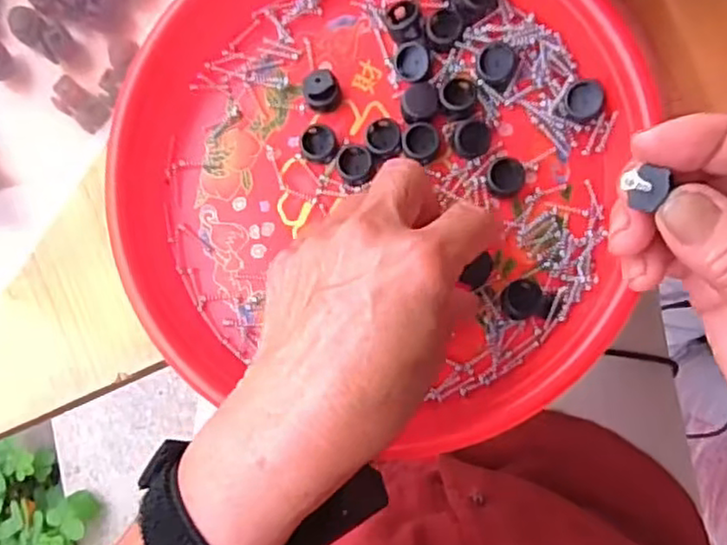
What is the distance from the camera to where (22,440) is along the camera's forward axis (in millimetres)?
1221

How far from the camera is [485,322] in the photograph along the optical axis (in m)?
0.309

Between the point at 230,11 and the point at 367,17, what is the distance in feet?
0.214

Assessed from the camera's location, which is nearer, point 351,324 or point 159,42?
point 351,324

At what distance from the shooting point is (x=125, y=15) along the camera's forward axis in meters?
0.366

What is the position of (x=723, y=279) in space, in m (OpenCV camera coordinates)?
(0.108, 0.003, 0.207)

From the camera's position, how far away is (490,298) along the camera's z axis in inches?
12.22

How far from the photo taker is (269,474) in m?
0.213

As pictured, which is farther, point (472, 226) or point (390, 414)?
point (472, 226)

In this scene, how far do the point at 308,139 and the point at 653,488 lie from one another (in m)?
0.365

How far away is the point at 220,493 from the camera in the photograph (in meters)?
0.216

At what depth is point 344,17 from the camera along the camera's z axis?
337mm

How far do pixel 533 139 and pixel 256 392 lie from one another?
179 mm

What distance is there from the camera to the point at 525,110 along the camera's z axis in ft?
1.054

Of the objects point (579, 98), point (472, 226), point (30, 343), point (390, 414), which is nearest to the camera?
point (390, 414)

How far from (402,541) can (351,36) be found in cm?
25.4

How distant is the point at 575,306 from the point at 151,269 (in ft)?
0.637

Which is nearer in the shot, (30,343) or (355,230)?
(355,230)

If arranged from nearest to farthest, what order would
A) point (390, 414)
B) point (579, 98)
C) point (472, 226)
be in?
point (390, 414), point (472, 226), point (579, 98)

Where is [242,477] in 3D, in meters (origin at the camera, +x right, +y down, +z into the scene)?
(-0.040, 0.068, 0.215)

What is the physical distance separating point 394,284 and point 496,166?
115 mm

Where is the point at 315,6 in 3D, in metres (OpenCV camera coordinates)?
(-0.023, -0.124, 0.336)

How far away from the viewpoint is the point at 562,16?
1.045 feet
